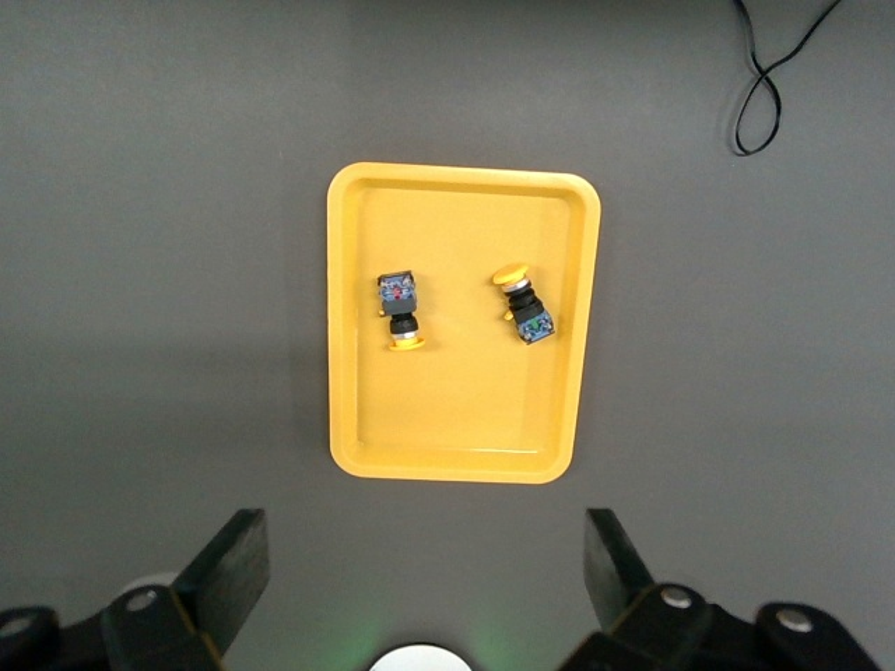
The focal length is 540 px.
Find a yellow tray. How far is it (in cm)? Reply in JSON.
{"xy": [477, 406], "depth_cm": 60.5}
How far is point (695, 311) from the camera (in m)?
0.578
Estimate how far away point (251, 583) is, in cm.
14.1
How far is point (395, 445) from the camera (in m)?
0.617
